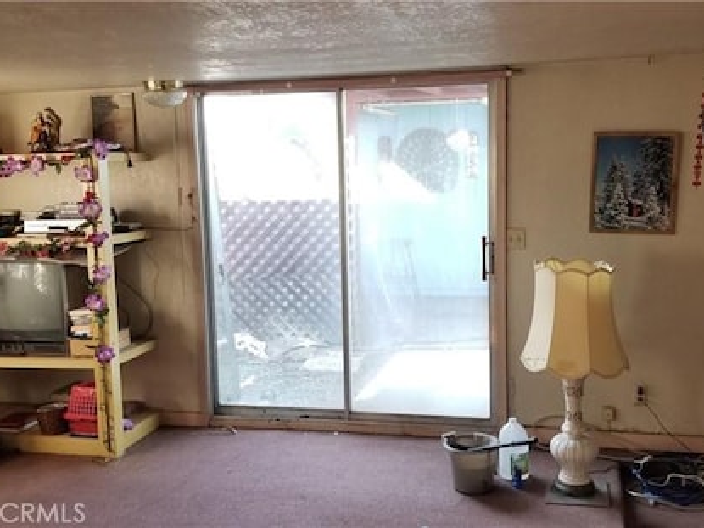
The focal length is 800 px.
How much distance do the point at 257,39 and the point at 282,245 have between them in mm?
1794

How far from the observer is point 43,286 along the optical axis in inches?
169

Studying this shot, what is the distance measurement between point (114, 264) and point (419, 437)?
195 centimetres

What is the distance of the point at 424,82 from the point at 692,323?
181cm

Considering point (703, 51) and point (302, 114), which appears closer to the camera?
point (703, 51)

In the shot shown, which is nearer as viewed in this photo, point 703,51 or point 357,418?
point 703,51

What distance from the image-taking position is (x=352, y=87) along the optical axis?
4248 mm

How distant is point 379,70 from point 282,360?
1.77m

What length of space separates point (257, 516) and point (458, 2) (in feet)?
7.49

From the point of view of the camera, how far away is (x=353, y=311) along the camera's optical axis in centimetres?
449

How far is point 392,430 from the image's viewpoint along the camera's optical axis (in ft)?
14.5

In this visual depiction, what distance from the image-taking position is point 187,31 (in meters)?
2.71

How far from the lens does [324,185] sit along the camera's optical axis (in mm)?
4429

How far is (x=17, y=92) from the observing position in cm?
467

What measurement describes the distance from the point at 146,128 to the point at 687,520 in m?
3.40

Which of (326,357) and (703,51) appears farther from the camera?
(326,357)

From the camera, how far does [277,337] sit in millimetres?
4684

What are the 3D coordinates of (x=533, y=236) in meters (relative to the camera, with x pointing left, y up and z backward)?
(-0.93, 0.14, -4.08)

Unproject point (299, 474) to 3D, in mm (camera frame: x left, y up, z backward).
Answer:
(254, -1020, -3892)

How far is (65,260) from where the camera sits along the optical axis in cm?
425

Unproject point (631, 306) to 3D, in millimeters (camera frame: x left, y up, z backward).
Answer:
(-1406, -213, -3982)
